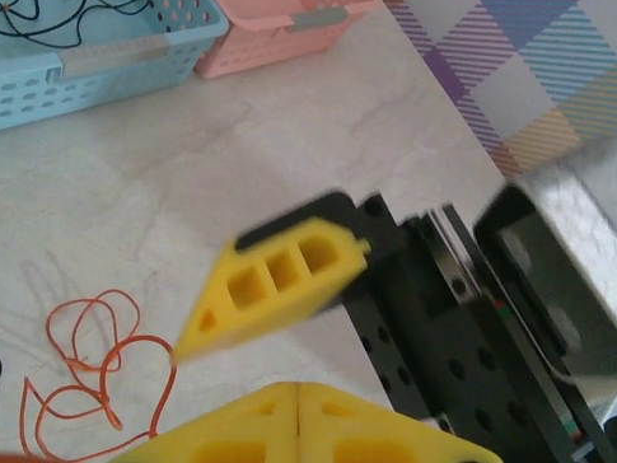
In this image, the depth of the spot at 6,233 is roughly 324 millimetres.
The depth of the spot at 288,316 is 163 millimetres.
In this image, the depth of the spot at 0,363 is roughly 291 millimetres.
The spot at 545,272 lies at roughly 115 millimetres from the camera.
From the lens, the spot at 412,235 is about 170 millimetres away.
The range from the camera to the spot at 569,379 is 144 millimetres.
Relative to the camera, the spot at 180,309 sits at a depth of 364 millimetres.
